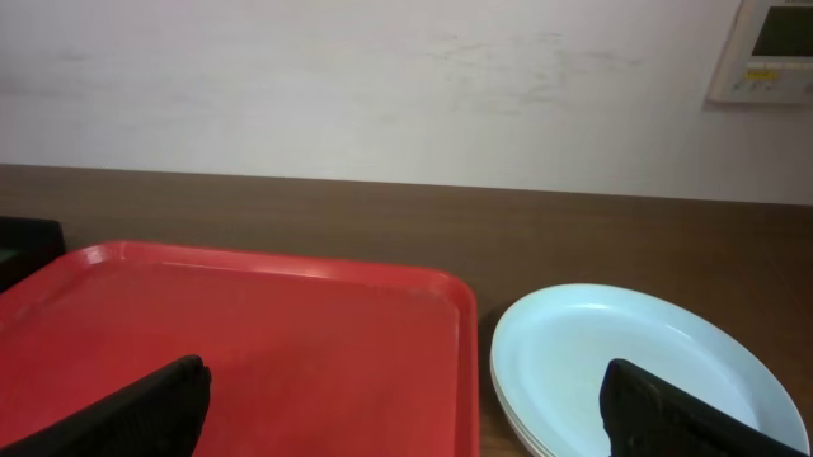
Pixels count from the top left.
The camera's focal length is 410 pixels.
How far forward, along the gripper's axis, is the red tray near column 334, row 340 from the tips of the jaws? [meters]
Around 0.194 meters forward.
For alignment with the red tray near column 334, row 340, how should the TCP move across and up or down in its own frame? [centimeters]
It's 5.7 centimeters left and 15.2 centimeters down in the gripper's frame.
